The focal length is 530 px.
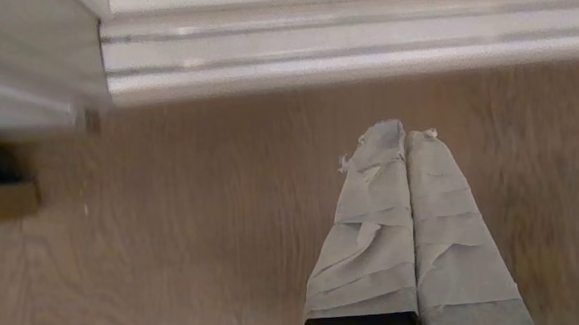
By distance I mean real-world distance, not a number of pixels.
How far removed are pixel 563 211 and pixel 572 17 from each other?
297 millimetres

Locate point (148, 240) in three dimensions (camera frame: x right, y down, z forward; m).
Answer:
(-0.189, 0.105, 0.745)

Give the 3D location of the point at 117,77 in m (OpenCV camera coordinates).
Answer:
(-0.213, -0.107, 0.693)

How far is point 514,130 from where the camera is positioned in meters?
0.791

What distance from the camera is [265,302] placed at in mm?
758

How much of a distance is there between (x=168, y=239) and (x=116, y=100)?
19.7 centimetres

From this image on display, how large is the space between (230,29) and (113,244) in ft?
1.067

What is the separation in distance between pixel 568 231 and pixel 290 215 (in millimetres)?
438

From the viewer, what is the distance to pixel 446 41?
714mm

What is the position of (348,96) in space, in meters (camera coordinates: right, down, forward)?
(0.085, -0.096, 0.772)

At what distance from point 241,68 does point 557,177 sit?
51.1cm

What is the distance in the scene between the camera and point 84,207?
2.422 feet

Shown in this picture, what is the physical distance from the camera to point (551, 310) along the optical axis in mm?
794

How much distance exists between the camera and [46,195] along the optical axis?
733 millimetres

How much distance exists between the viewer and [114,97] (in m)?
0.708

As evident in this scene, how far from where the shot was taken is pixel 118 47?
2.264 ft

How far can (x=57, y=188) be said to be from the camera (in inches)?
28.95

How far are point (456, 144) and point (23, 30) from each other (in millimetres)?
548
